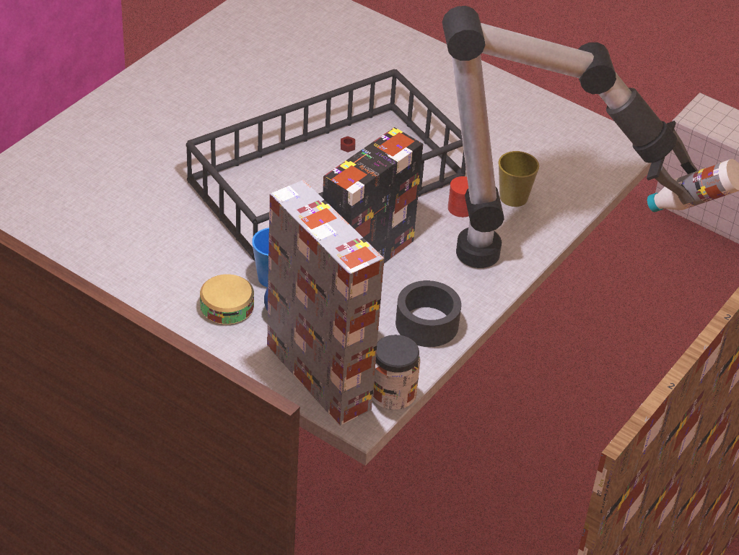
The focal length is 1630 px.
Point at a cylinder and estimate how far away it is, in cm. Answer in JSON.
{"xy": [458, 197], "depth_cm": 274.3}
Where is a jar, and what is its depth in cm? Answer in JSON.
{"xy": [396, 372], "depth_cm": 238.7}
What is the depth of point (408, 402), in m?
2.438
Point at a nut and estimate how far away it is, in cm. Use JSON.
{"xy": [348, 144], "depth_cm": 289.5}
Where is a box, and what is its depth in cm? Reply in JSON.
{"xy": [323, 300], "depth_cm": 230.0}
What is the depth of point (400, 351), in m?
2.400
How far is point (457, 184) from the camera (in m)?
2.753
